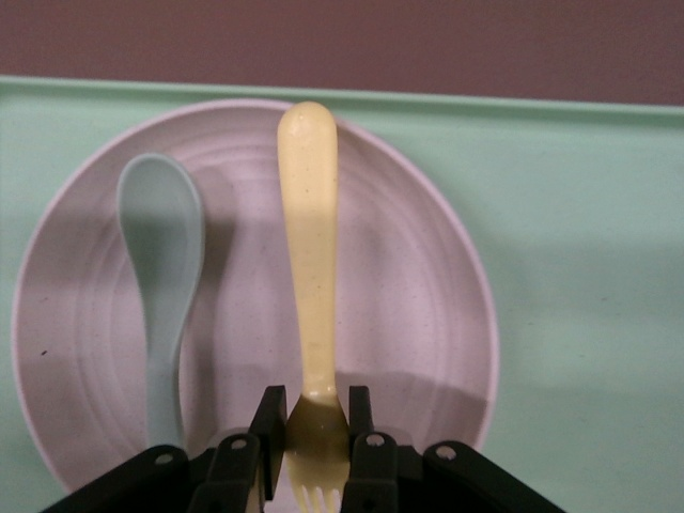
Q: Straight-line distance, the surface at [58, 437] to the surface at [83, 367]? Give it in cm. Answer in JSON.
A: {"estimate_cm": 3.0}
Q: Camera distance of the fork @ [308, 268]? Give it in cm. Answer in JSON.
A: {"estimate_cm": 13.1}
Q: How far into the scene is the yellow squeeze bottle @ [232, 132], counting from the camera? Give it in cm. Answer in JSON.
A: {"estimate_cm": null}
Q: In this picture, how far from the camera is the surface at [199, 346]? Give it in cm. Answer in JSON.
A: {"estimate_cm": 18.3}
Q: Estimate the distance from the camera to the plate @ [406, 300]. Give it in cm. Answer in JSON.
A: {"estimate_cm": 17.8}
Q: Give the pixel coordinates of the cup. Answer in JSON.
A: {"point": null}
